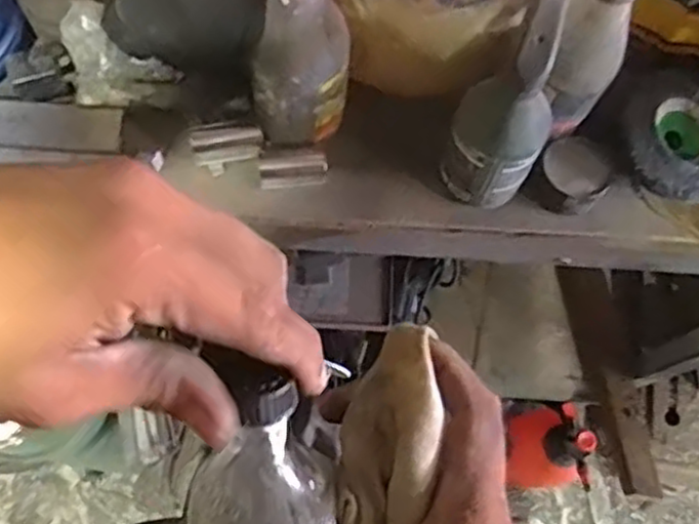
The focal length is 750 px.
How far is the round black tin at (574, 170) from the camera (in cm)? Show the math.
Opposite edges: (591, 140), (552, 212)
Physical span ≈ 6.1 cm
Apparent span = √((591 − 552)² + (212 − 140)²) = 82 px
Depth = focal length × physical span / apparent span = 750 × 6.1 / 82 = 55.8 cm
